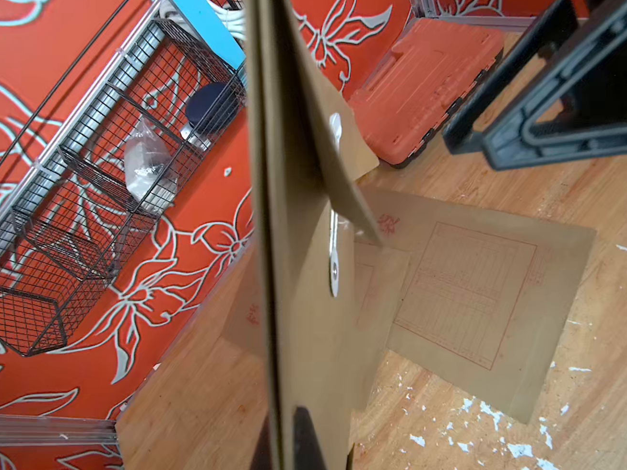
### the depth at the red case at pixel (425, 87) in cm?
approx. 59.6 cm

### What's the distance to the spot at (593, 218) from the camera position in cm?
approx. 44.5 cm

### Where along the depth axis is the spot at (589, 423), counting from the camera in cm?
approx. 36.7 cm

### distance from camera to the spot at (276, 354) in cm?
approx. 6.1 cm

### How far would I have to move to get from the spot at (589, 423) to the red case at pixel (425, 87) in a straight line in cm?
approx. 50.1 cm

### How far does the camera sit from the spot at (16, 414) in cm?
approx. 58.1 cm

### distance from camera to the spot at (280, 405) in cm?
approx. 6.3 cm

